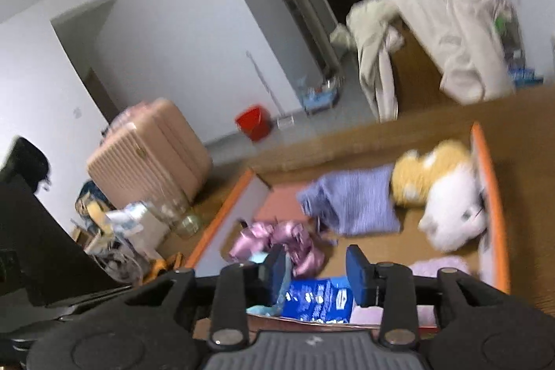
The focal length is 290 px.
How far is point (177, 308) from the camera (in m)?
0.065
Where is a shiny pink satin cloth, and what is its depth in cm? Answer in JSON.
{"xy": [260, 236], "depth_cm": 35.4}
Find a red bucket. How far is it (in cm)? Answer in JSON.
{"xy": [254, 123], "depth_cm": 291.7}
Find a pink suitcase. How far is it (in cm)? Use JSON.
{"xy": [153, 160], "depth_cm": 54.2}
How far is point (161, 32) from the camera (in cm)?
256.3
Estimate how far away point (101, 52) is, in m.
2.876
